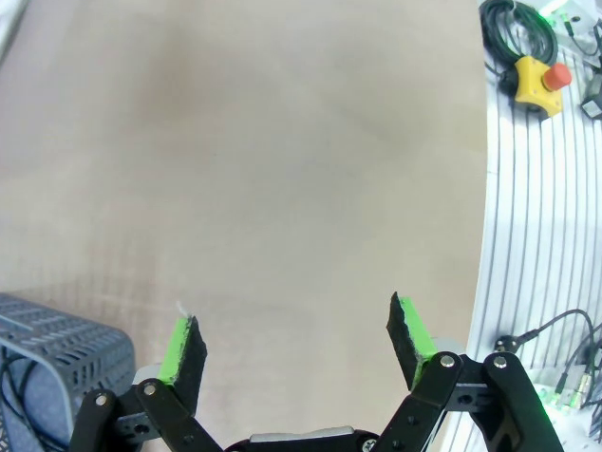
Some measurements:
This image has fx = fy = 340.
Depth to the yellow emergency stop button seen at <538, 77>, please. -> 15.7 inches
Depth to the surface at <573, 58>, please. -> 18.3 inches
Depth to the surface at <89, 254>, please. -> 11.1 inches
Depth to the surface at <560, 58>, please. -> 18.1 inches
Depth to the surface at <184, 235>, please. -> 11.3 inches
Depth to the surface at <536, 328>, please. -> 17.2 inches
